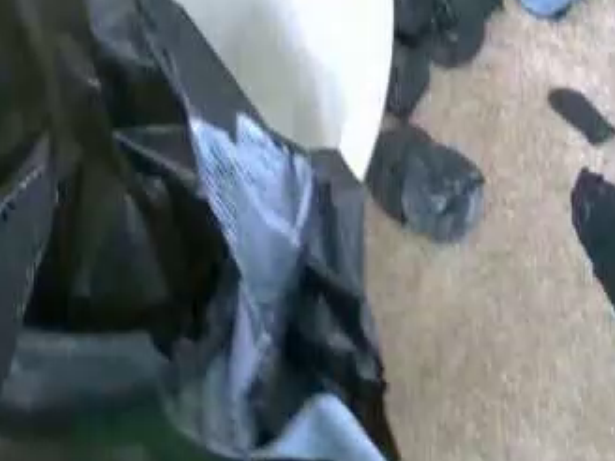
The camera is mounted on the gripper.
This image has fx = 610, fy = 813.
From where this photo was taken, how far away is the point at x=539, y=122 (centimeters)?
It's about 52.9 centimetres away.
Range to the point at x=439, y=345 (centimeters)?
Roughly 47.8 centimetres from the viewpoint.
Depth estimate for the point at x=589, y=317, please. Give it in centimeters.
48.1 centimetres from the camera.
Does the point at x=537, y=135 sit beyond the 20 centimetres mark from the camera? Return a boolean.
True
